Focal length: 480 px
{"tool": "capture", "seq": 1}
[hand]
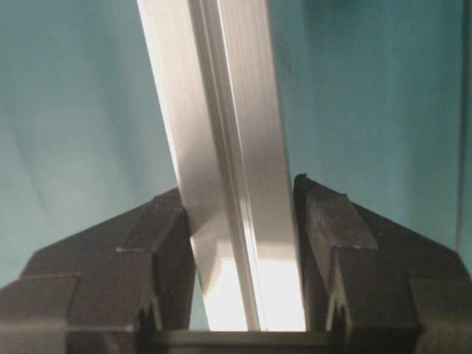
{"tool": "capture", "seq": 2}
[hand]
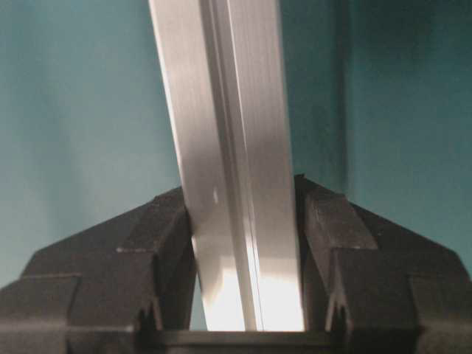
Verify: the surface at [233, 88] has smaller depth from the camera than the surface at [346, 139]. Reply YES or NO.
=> YES
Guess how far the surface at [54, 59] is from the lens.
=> 204 mm
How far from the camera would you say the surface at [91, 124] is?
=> 217 mm
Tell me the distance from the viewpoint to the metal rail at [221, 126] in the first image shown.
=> 122 mm
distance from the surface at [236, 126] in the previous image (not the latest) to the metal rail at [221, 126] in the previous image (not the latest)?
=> 4 mm
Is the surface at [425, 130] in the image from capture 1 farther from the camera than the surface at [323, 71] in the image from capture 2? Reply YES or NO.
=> YES
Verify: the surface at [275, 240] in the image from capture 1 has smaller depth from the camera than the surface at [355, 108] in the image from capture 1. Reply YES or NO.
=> YES
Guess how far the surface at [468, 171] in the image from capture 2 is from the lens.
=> 221 mm
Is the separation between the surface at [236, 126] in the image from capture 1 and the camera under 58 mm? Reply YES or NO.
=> NO
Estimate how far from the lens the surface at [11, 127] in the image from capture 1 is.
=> 348 mm
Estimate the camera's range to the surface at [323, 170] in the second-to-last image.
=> 370 mm
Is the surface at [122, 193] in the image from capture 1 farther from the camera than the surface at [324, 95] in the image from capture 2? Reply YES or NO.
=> YES
